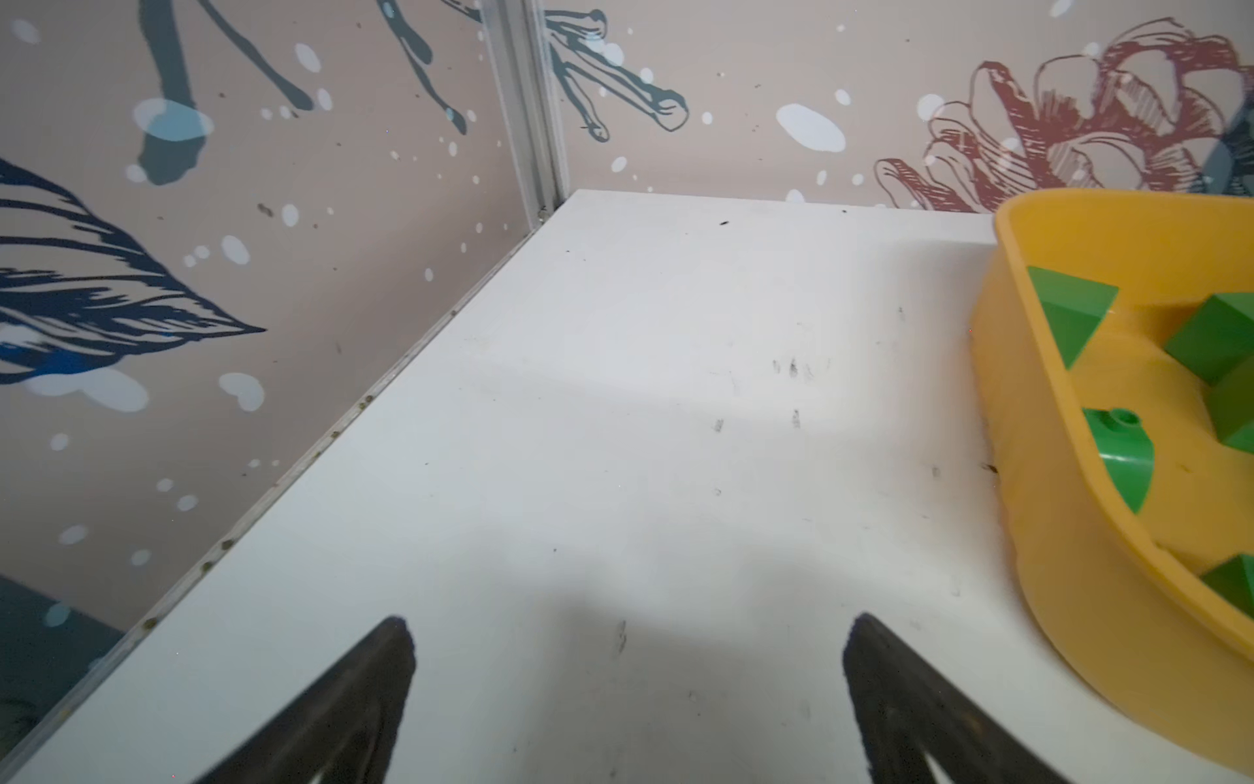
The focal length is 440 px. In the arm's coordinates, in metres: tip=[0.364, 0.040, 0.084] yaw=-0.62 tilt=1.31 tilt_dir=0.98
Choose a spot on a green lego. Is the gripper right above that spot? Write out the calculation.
Green lego: at (1077, 300)
Where the gripper would land: (638, 732)
Error right in the picture ≈ 0.226 m
Error up in the picture ≈ 0.150 m
Picture right, in the arm's axes = (cos(yaw), sin(yaw)) = (cos(-0.62), sin(-0.62)) = (0.814, -0.581)
Picture up, in the arm's axes = (-sin(yaw), cos(yaw)) = (0.581, 0.814)
Move = error right × picture right + error up × picture up = 0.226 × (0.814, -0.581) + 0.150 × (0.581, 0.814) = (0.271, -0.009) m
Target = tip + move = (0.364, 0.040) + (0.271, -0.009) = (0.635, 0.031) m
Length of the move = √(0.271² + (-0.009)²) = 0.271 m
Lined up (within 0.02 m)? 0.271 ≥ 0.02, so no
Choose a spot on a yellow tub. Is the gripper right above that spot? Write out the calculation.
Yellow tub: at (1147, 632)
Where the gripper would land: (638, 732)
Error right in the picture ≈ 0.133 m
Error up in the picture ≈ 0.006 m
Picture right, in the arm's axes = (cos(yaw), sin(yaw)) = (cos(-0.62), sin(-0.62)) = (0.814, -0.581)
Picture up, in the arm's axes = (-sin(yaw), cos(yaw)) = (0.581, 0.814)
Move = error right × picture right + error up × picture up = 0.133 × (0.814, -0.581) + 0.006 × (0.581, 0.814) = (0.112, -0.072) m
Target = tip + move = (0.364, 0.040) + (0.112, -0.072) = (0.476, -0.032) m
Length of the move = √(0.112² + (-0.072)²) = 0.133 m
Lined up (within 0.02 m)? 0.133 ≥ 0.02, so no
